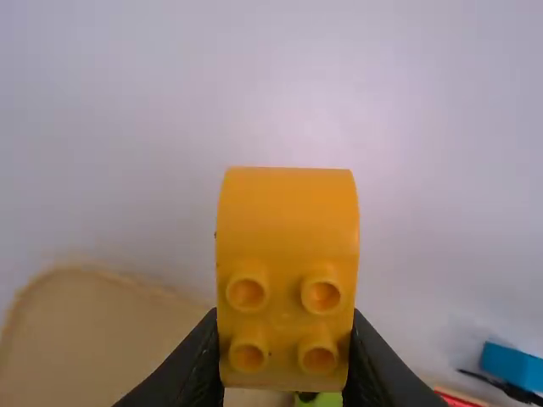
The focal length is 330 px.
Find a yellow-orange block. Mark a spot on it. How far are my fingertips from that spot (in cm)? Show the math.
Where the fingertips would meet: at (280, 326), depth ≈ 9.5 cm
Yellow-orange block: at (287, 220), depth ≈ 6.8 cm
Forward = object depth − fingertip depth = 6.8 − 9.5 = -2.7 cm
Right of the fingertips ≈ 0.1 cm
Down from the fingertips ≈ -3.2 cm
Straight-line distance = √(forward² + right² + down²) = √((-2.7)² + 0.1² + (-3.2)²) = 4.2 cm
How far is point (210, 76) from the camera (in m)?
0.196
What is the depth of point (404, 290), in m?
0.223
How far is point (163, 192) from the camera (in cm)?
19.6
